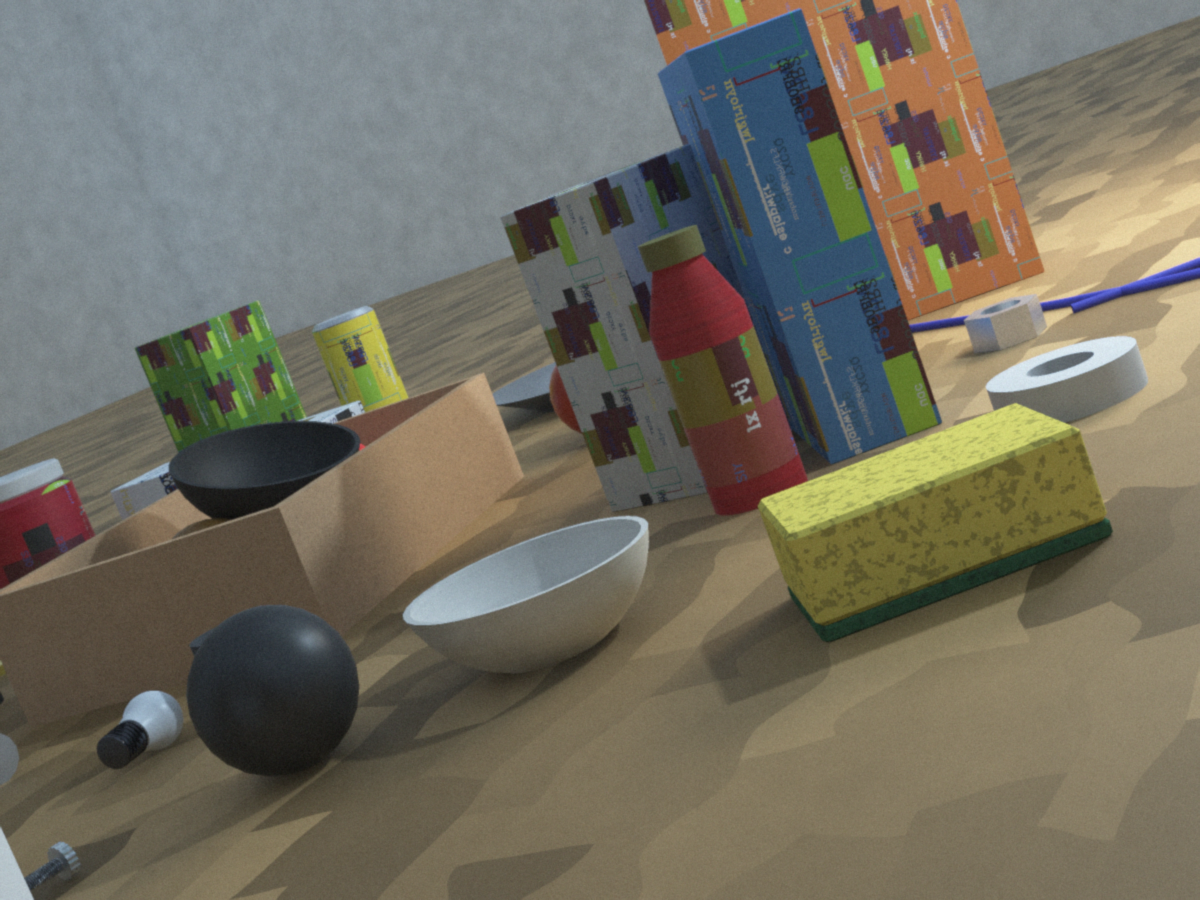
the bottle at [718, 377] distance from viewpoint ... 80.5 cm
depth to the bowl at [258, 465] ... 105.8 cm
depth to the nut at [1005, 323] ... 96.8 cm
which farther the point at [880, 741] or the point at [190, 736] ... the point at [190, 736]
